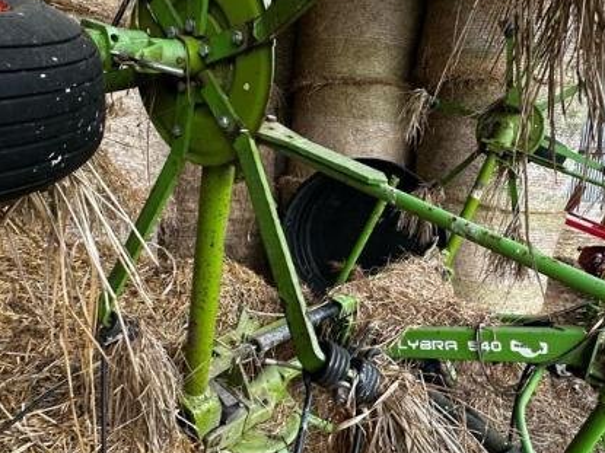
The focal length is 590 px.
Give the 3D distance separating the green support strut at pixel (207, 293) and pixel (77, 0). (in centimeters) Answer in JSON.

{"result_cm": 155.9}

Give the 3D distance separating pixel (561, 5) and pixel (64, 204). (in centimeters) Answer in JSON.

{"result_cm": 96.7}

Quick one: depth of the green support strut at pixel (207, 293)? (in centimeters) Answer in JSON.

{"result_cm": 136.1}

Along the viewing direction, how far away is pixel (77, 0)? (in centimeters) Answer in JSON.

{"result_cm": 227.7}

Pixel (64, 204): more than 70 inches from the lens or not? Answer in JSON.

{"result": false}

